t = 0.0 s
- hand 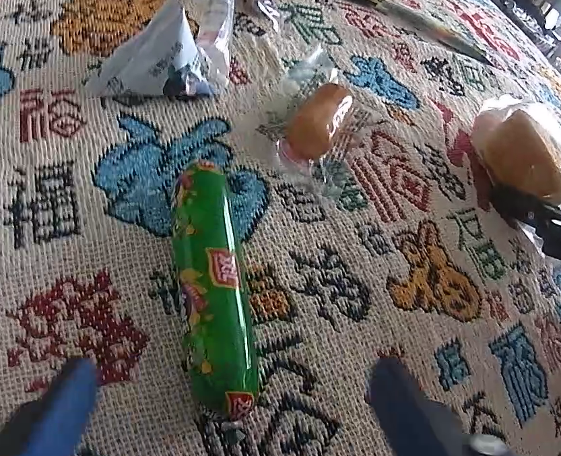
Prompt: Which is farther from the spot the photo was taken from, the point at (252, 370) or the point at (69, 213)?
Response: The point at (69, 213) is the farther one.

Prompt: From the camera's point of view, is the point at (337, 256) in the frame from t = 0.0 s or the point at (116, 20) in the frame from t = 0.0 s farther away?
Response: The point at (116, 20) in the frame from t = 0.0 s.

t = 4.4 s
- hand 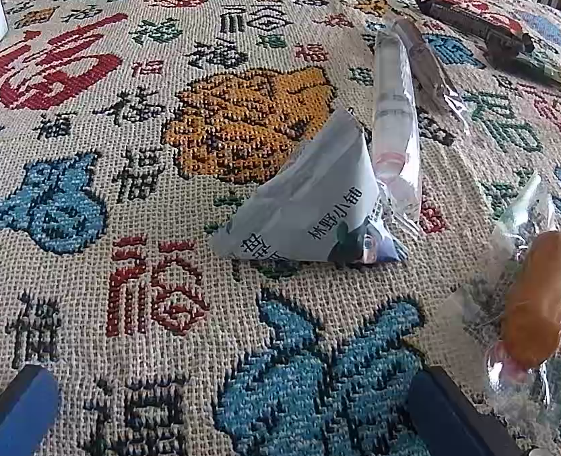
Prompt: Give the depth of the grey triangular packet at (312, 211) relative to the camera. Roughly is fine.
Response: It's 0.12 meters away.

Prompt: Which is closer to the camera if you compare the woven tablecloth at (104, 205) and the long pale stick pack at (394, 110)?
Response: The woven tablecloth sits closer.

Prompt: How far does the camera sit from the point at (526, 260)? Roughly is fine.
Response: Close to 0.13 meters.

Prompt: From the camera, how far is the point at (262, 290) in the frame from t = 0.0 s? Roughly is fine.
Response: Maybe 0.16 meters.

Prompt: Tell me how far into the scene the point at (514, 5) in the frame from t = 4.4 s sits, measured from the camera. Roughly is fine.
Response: The camera is 0.40 meters from the point at (514, 5) in the frame from t = 4.4 s.

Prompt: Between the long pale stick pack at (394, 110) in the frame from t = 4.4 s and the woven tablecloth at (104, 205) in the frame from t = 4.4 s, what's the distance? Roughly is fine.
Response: My estimate is 0.12 meters.

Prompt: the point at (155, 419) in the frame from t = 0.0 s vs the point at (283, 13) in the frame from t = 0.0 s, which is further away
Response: It would be the point at (283, 13) in the frame from t = 0.0 s.

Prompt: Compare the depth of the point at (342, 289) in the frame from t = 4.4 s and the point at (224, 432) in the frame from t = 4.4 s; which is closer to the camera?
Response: The point at (224, 432) in the frame from t = 4.4 s is in front.

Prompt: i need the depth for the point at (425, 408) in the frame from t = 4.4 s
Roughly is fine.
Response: Estimated at 0.10 meters.

